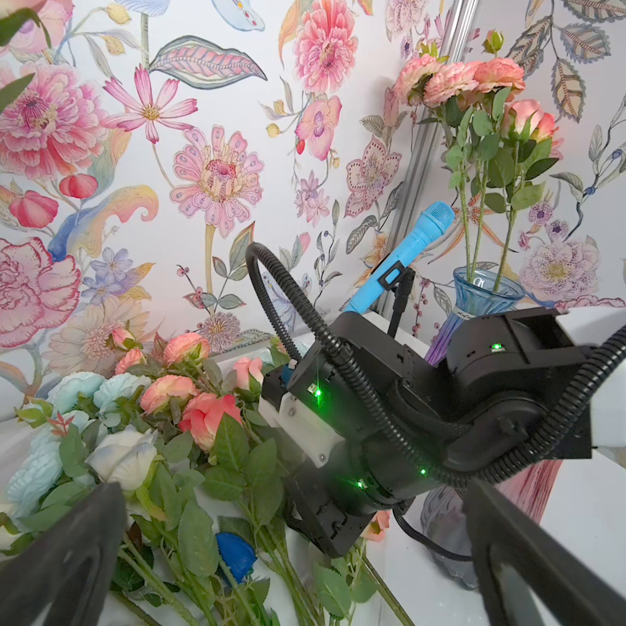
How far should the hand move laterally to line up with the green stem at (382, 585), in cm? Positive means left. -8.3
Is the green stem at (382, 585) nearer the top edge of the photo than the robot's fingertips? no
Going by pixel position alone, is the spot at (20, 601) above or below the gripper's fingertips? below
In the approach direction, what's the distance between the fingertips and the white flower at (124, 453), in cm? 17.7
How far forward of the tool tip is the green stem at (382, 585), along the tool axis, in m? 0.124
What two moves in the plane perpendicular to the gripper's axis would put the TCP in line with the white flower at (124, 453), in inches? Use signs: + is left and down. (+6.4, +7.1)
